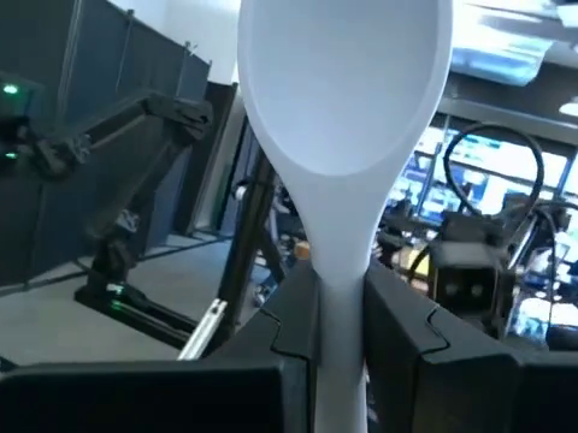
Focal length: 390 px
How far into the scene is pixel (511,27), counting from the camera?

Maybe 262.4 cm.

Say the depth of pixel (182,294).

Around 265.3 cm.

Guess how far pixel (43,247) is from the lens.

About 242.7 cm from the camera.

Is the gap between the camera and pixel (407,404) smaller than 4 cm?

no

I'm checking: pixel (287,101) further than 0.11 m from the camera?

no

